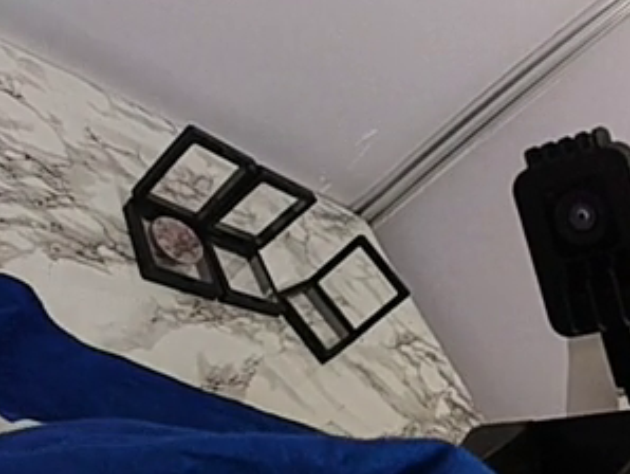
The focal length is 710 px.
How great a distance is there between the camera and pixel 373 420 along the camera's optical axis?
0.577 m

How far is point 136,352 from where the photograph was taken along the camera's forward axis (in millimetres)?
416

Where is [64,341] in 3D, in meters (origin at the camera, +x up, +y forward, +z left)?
(-0.053, 0.364, 0.135)

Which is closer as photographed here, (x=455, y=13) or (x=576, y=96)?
(x=455, y=13)

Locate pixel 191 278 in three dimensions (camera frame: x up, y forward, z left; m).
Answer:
(-0.028, 0.503, 0.088)

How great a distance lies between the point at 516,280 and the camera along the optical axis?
837 mm

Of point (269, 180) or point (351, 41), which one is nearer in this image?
point (269, 180)

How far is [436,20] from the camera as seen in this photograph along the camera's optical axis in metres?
0.764

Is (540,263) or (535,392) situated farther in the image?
(535,392)

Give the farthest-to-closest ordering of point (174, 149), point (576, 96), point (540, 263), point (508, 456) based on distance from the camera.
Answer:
1. point (576, 96)
2. point (174, 149)
3. point (540, 263)
4. point (508, 456)

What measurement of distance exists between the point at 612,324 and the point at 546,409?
25.40 inches

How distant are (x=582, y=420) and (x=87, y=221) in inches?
14.68

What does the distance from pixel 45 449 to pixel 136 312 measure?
0.339 meters

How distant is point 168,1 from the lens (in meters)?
0.610

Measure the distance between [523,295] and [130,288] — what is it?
52.8 centimetres

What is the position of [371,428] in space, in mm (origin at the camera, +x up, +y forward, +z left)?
(-155, 566, -43)

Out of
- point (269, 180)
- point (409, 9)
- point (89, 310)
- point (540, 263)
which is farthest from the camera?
point (409, 9)

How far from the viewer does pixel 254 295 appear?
57.2 centimetres

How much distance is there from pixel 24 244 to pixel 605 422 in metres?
0.342

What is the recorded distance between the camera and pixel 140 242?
0.487 metres

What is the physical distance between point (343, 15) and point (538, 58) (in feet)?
1.002

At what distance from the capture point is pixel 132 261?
0.476 meters

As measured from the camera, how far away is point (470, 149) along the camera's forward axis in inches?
36.21
